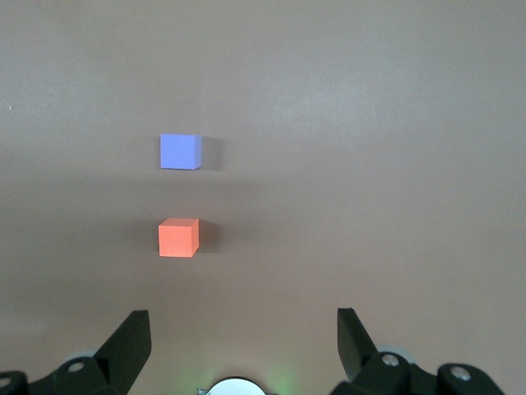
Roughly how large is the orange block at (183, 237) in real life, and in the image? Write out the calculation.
True size ~ 7.3 cm
Edges: (159, 237), (198, 237)
Apparent size = 198 - 159 = 39 px
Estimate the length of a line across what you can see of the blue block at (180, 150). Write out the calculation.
True size ~ 5.9 cm
Edges: (180, 135), (180, 169)
Apparent size = 169 - 135 = 34 px
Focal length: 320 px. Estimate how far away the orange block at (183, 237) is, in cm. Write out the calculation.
Distance from the camera = focal length * true size / apparent size = 320 * 7.3 / 39 = 59.9 cm
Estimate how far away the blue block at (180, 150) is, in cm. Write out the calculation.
Distance from the camera = focal length * true size / apparent size = 320 * 5.9 / 34 = 55.5 cm
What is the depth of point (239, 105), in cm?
60.2
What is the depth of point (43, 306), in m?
0.703
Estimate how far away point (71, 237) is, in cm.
66.7
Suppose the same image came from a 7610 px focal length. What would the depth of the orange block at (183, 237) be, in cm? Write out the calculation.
Distance from the camera = focal length * true size / apparent size = 7610 * 7.3 / 39 = 1424.4 cm
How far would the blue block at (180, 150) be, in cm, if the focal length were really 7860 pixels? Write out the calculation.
Distance from the camera = focal length * true size / apparent size = 7860 * 5.9 / 34 = 1363.9 cm
